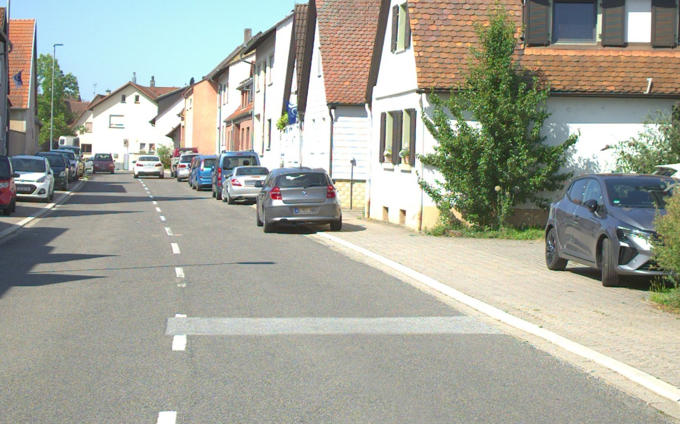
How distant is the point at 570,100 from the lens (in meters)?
30.5

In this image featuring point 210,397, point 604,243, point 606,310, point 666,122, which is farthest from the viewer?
point 666,122

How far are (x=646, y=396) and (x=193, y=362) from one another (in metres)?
3.55

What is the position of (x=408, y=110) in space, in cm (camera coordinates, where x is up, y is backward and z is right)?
(248, -3441, 168)

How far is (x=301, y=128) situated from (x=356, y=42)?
38.8ft

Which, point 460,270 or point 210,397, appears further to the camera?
point 460,270

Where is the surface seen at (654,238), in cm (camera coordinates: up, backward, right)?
(-33, -1728, 385)

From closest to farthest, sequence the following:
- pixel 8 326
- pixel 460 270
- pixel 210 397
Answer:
pixel 210 397 < pixel 8 326 < pixel 460 270

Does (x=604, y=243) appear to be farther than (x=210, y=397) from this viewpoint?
Yes

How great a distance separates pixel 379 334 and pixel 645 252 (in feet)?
17.0

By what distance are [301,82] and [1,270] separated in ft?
125

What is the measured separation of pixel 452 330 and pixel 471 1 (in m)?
19.5

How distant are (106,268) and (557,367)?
1066 cm

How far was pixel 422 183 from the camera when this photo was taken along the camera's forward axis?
107 feet

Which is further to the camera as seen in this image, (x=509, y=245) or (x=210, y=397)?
(x=509, y=245)

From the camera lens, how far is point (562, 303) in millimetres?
15898

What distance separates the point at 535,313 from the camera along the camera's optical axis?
14.8m

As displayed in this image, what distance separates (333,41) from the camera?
45591 mm

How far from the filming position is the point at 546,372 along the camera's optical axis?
35.5 feet

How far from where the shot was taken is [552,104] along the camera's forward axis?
100 feet

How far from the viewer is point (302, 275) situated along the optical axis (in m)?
19.5

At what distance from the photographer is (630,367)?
1090cm

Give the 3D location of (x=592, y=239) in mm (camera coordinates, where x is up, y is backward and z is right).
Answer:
(-364, -19060, 3415)
